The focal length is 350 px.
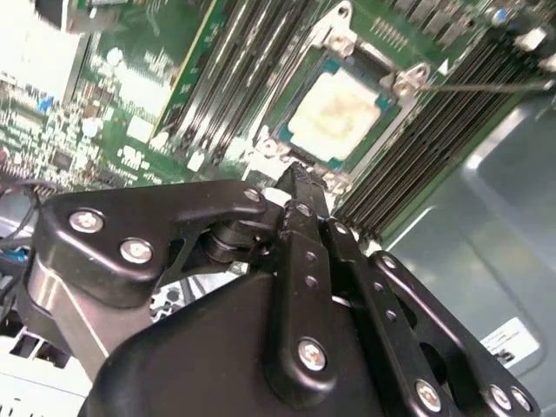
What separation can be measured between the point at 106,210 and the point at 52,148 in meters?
0.178

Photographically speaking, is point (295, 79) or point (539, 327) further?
point (295, 79)

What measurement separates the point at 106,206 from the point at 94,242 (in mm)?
13

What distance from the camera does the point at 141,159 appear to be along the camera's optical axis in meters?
0.219

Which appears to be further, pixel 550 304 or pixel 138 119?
pixel 138 119

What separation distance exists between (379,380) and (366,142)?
0.544 feet

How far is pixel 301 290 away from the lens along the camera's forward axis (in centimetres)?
7.7

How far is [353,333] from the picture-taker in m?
0.083

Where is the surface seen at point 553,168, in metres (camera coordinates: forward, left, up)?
(0.172, -0.140, 0.020)

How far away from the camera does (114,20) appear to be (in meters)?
0.154

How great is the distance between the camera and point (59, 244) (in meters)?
0.063

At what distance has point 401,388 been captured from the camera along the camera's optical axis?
2.56 inches

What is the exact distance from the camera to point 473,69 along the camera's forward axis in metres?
0.191

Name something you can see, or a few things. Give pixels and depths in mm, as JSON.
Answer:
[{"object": "cpu", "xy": [339, 108], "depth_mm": 195}, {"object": "thin locking lever", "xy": [486, 85], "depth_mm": 195}]

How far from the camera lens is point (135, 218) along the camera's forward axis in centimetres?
7.7

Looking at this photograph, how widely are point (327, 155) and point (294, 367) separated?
0.546ft

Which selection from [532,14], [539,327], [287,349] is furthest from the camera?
[532,14]

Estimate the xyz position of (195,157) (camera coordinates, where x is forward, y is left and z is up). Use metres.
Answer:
(0.202, 0.048, 0.029)
